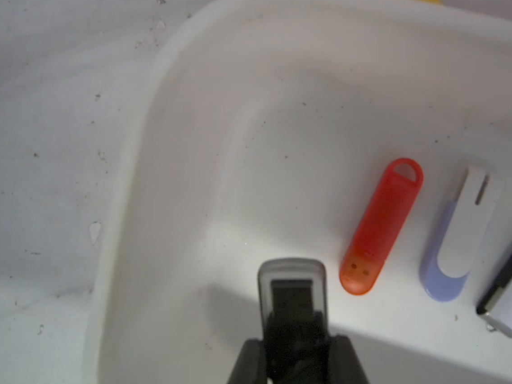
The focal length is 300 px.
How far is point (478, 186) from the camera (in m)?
0.140
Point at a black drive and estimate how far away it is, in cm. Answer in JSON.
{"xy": [289, 288], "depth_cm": 8.5}
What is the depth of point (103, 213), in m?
0.162
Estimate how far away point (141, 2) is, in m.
0.155
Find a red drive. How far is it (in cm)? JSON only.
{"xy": [378, 226], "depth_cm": 14.1}
